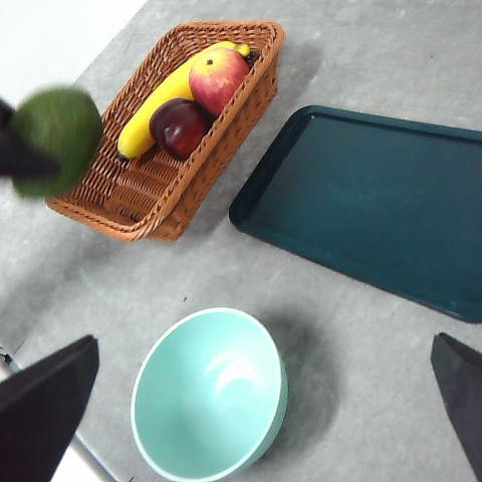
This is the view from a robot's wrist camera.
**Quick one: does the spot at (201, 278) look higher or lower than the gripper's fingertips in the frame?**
Higher.

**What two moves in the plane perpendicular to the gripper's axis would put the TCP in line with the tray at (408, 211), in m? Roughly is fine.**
Right by 0.12 metres, down by 0.04 metres.

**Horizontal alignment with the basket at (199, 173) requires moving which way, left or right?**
Left.

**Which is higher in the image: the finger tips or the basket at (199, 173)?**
The basket at (199, 173).

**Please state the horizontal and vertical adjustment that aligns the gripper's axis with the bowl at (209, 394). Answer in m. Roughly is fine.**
Left by 0.05 metres, down by 0.18 metres.

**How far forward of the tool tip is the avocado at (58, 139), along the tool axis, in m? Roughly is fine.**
Around 0.18 metres.

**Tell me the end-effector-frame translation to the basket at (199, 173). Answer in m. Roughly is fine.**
Left by 0.07 metres, down by 0.03 metres, forward by 0.35 metres.

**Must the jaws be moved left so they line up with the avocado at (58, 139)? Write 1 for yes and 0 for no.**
1

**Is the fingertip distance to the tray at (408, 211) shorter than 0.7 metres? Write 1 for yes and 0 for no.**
1

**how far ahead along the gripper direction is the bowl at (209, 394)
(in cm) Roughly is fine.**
Around 20 centimetres.

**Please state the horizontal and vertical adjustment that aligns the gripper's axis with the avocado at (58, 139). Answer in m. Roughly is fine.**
Left by 0.13 metres, up by 0.03 metres.

